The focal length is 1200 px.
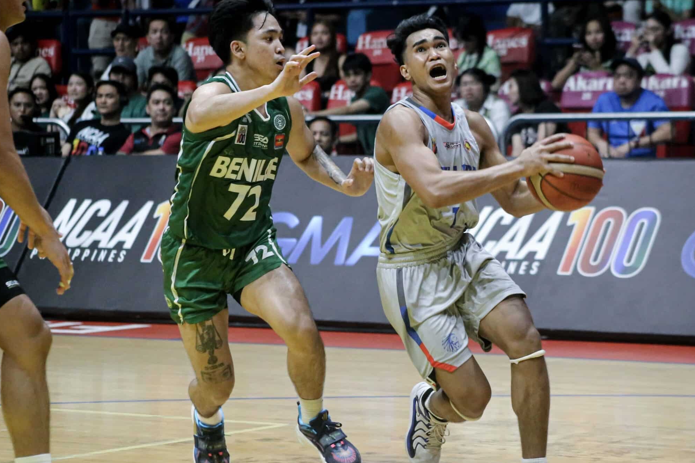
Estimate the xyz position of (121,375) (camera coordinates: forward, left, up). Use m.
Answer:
(8.62, 1.62, -1.04)

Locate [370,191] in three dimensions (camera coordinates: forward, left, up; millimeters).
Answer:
(10817, -210, 357)

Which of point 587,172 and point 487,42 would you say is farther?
point 487,42

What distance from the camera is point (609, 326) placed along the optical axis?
9.76 metres

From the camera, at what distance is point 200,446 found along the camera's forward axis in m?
5.34

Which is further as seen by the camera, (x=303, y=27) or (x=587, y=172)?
(x=303, y=27)

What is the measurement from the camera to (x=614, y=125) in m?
10.8

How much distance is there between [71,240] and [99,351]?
93.7 inches

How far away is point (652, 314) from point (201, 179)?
5.36 m

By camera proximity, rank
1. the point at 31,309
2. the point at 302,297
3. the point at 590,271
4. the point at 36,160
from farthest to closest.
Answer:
the point at 36,160 → the point at 590,271 → the point at 302,297 → the point at 31,309

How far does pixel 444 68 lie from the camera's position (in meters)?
5.26

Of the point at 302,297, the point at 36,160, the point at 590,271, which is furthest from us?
the point at 36,160

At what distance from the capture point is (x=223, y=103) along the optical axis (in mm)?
5004

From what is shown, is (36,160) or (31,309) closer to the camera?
(31,309)

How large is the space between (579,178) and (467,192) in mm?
437

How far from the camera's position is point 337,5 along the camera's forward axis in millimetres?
13316

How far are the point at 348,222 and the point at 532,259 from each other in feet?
5.67

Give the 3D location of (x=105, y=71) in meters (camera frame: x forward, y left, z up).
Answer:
(14.90, 2.99, 1.98)

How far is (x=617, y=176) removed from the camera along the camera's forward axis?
10.0 m

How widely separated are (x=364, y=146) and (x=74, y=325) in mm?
3314

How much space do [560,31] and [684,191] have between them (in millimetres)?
3912

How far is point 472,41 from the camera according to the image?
12446 mm

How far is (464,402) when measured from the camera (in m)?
5.14
